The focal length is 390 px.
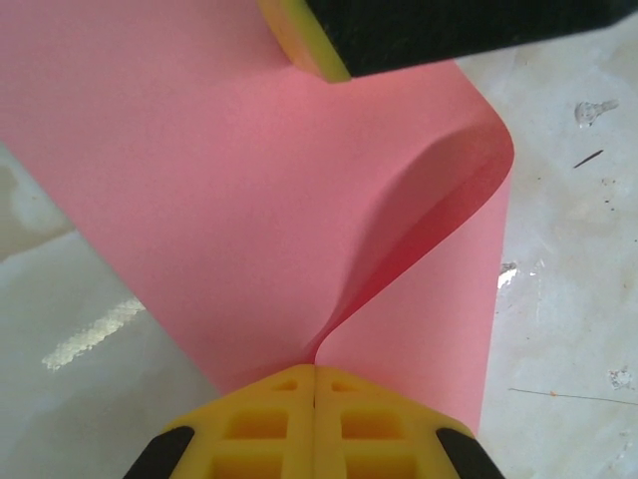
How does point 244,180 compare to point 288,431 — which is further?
point 244,180

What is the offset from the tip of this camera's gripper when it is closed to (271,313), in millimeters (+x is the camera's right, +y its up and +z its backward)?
(-11, 17, -3)

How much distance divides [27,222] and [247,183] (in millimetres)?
50

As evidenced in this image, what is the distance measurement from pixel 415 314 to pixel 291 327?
3.2cm

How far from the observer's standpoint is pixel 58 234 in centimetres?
8.8

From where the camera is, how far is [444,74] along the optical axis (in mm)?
99

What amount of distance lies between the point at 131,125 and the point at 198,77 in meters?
0.019

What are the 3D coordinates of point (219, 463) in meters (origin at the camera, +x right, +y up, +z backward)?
(-0.014, -0.033, -0.058)

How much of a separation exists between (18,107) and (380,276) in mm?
92

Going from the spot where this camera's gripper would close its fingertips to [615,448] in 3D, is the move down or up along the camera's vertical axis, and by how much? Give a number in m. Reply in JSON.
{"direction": "down", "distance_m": 0.028}

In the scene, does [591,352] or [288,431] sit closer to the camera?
[288,431]

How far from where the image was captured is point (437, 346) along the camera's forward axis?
0.101m

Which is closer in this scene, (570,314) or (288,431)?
(288,431)

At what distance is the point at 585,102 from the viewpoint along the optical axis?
0.108 meters

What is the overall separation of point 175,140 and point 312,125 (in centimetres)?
3.2

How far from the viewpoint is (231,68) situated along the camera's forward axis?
0.091 meters

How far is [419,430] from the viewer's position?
63 millimetres

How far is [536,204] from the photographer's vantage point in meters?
0.108

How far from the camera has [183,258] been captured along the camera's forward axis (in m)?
0.093

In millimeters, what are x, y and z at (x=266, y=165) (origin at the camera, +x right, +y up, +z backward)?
(-11, 19, -94)

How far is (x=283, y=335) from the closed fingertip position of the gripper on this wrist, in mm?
14

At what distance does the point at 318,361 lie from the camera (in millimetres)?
98

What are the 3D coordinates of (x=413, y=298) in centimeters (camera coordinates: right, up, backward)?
(2.6, -1.4, -10.0)

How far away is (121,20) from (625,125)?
0.443 ft

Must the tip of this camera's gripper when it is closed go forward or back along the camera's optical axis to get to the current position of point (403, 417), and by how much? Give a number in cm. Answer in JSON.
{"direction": "back", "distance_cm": 2.6}

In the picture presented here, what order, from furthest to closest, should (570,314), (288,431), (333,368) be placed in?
(570,314), (333,368), (288,431)

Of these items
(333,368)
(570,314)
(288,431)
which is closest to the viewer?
(288,431)
